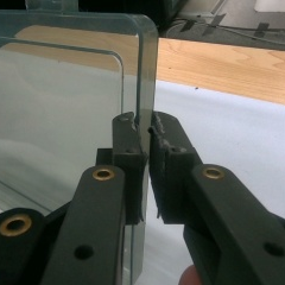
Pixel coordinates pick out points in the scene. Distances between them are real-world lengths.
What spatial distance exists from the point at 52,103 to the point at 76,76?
3.1 centimetres

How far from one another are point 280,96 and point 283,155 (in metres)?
0.09

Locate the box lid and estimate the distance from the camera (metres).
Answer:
(34, 113), 0.164 metres

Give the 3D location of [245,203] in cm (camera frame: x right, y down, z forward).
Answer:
(2.4, 1.5, 6.3)

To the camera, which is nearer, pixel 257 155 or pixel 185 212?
pixel 185 212

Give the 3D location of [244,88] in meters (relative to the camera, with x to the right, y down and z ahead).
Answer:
(0.109, -0.059, 0.287)

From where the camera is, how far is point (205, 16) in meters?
1.64

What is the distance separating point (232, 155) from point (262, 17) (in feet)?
5.26

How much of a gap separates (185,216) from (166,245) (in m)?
0.12

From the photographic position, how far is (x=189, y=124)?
24.4 centimetres

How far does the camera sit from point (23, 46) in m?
0.14

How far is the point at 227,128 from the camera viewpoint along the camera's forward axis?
234 mm

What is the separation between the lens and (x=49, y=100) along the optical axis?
0.15 metres

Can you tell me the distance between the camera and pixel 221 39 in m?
1.47

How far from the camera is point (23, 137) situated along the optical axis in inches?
7.00

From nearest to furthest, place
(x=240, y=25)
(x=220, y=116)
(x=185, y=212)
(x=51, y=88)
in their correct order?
(x=185, y=212) → (x=51, y=88) → (x=220, y=116) → (x=240, y=25)

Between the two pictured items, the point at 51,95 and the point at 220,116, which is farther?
the point at 220,116

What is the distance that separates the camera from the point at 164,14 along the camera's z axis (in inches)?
57.42
